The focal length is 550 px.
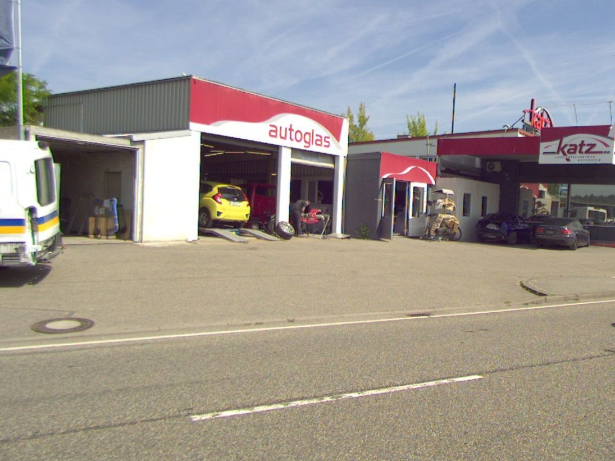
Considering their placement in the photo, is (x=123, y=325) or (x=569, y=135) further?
(x=569, y=135)

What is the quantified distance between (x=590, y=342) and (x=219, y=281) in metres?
7.10

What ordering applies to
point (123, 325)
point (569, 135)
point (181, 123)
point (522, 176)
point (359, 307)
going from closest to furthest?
point (123, 325) → point (359, 307) → point (181, 123) → point (569, 135) → point (522, 176)

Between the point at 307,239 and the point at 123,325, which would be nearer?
the point at 123,325

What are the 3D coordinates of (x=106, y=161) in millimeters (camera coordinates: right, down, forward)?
(-5849, -1961, 17298)

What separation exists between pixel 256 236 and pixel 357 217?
546cm

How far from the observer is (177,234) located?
57.0ft

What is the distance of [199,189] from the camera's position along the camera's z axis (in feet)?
65.8

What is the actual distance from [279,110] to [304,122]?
1.46 meters

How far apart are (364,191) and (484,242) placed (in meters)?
5.59

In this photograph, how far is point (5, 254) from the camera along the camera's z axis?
405 inches

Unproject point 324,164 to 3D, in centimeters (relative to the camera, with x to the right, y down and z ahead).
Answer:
(76, -272, 2395)

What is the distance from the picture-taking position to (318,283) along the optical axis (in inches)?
468

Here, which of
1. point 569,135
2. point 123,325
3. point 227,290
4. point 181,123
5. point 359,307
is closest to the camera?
point 123,325

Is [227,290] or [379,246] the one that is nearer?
[227,290]

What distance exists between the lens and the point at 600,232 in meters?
26.2

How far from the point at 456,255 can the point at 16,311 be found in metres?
12.8

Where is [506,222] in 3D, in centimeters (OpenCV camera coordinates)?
(924, -39, 2466)

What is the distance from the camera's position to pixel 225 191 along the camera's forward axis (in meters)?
20.3

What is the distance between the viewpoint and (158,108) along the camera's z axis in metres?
18.3

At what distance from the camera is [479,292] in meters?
11.8

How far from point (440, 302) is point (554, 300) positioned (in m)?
2.68

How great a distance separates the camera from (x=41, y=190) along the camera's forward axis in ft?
34.9
